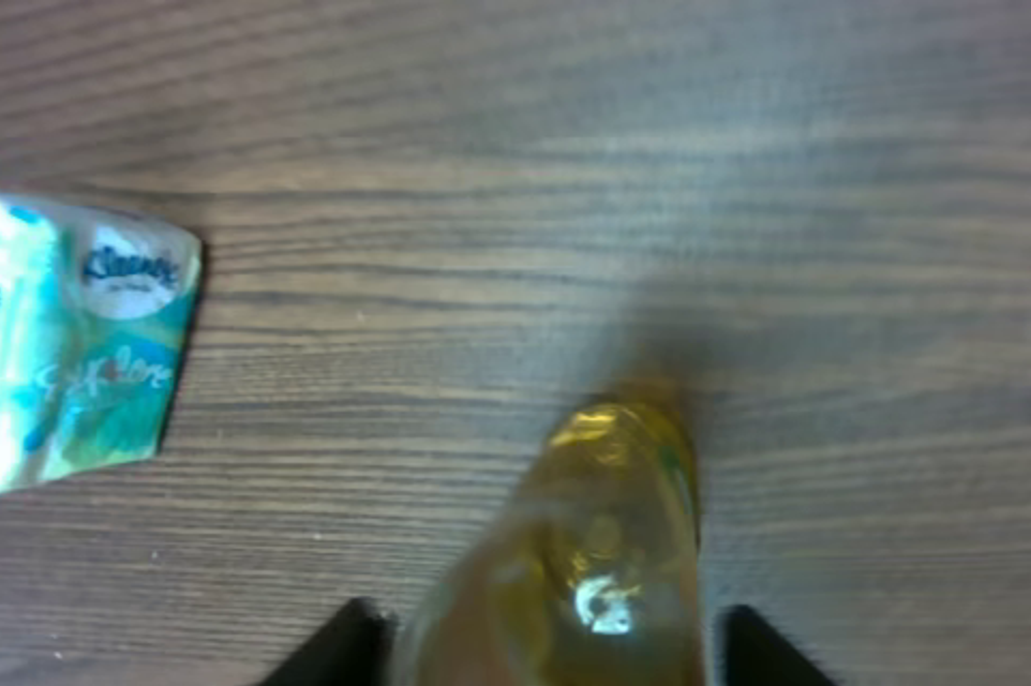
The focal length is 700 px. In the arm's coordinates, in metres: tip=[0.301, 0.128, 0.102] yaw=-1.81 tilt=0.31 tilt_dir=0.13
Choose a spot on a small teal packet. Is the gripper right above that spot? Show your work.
Small teal packet: pixel (84, 275)
Where the gripper would land: (616, 449)
Gap right in the picture ≈ -0.134 m
Gap up in the picture ≈ 0.051 m
Picture right, in the arm's axes = (cos(yaw), sin(yaw)) = (cos(-1.81), sin(-1.81)) = (-0.237, -0.972)
Picture up, in the arm's axes = (-sin(yaw), cos(yaw)) = (0.972, -0.237)
Move = gap right × picture right + gap up × picture up = -0.134 × (-0.237, -0.972) + 0.051 × (0.972, -0.237) = (0.081, 0.118) m
Goal = tip + move = (0.301, 0.128) + (0.081, 0.118) = (0.382, 0.246) m
Length of the move = √(0.081² + 0.118²) = 0.143 m
Lined up (within 0.02 m)? 0.143 ≥ 0.02, so no
